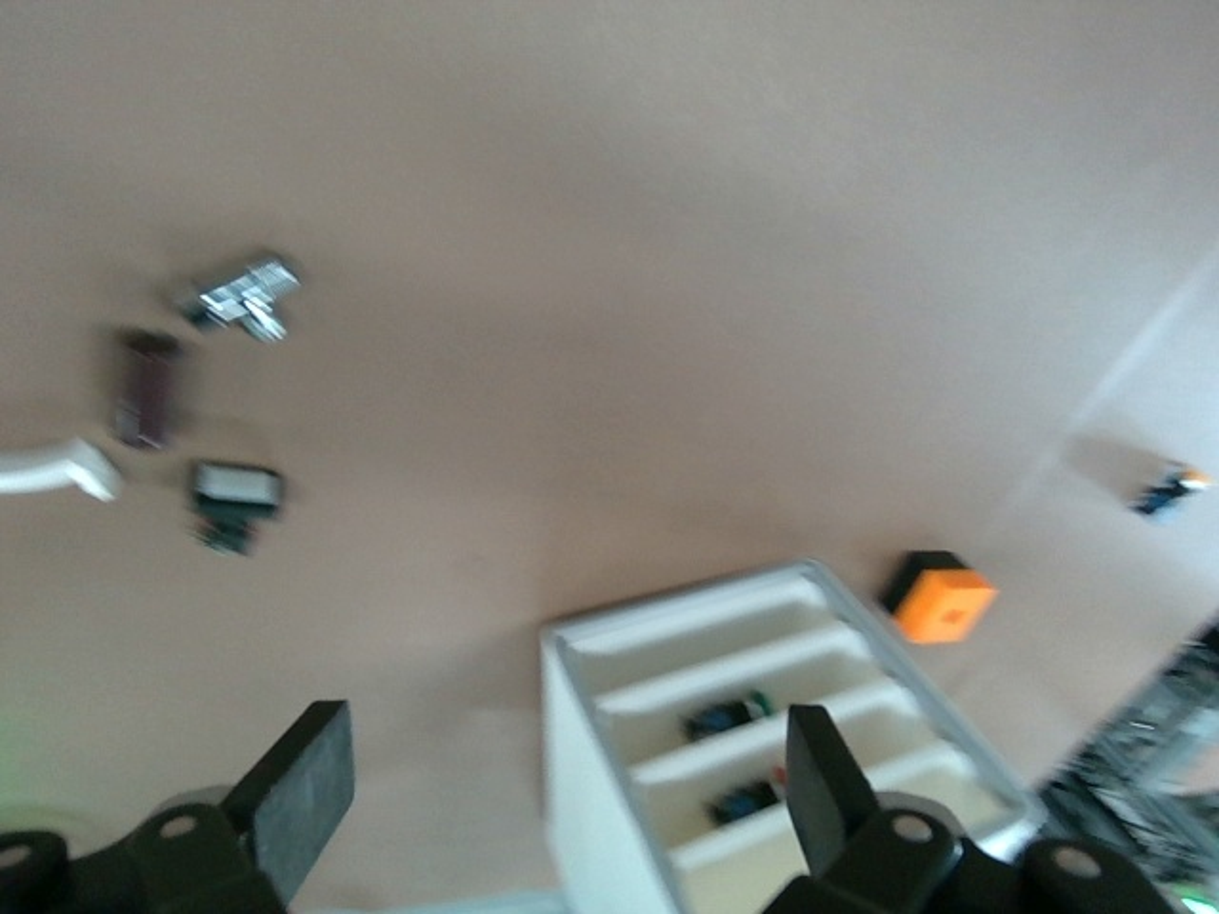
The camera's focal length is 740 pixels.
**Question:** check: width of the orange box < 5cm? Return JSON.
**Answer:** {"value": false}

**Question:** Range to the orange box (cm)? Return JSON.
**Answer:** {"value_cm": 77.0}

